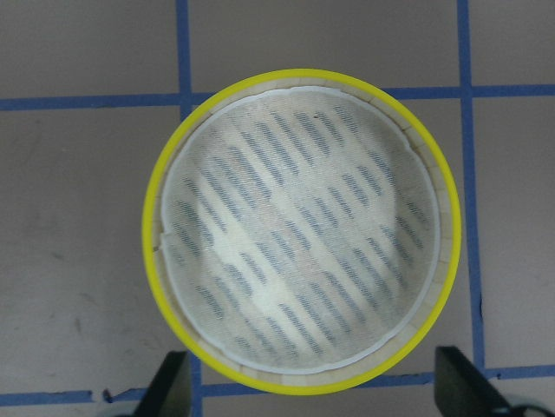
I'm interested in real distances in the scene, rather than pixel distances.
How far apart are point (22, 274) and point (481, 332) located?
1.263 ft

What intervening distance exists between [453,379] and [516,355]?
10.37 inches

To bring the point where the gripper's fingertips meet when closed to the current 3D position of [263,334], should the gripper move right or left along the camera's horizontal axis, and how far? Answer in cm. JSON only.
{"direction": "left", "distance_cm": 2.6}

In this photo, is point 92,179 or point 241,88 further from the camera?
point 92,179

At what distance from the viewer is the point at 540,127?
1.121 feet

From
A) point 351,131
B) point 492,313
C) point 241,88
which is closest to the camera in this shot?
point 241,88

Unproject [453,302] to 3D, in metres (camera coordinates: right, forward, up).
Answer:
(0.144, 0.338, -0.082)

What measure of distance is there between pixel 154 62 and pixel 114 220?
0.442ft

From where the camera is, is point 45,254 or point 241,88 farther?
point 45,254

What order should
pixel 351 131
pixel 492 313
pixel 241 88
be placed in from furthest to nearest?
pixel 492 313 > pixel 351 131 > pixel 241 88

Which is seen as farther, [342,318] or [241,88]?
[342,318]

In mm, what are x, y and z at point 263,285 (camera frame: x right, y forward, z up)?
(-16, 319, -63)

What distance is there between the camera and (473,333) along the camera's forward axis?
0.338 meters

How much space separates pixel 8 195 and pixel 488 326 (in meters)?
0.414

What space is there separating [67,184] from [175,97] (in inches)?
4.48

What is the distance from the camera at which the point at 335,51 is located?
0.336m

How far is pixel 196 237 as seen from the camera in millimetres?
312

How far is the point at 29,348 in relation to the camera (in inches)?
12.81

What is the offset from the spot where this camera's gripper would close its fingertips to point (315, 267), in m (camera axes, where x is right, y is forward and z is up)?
(0.015, 0.162, 0.011)

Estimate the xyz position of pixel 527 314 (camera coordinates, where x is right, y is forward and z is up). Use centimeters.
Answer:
(20.9, 34.0, -9.2)

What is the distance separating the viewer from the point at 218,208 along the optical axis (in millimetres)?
311

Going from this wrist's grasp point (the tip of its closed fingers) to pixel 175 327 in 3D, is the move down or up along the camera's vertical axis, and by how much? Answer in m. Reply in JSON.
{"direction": "down", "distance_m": 0.028}

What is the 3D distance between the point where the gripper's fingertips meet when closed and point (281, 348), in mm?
165

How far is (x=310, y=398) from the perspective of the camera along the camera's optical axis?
0.333 m

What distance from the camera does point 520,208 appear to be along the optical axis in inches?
13.41

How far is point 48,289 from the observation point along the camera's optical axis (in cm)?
32.7

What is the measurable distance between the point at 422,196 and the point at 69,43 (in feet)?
1.029
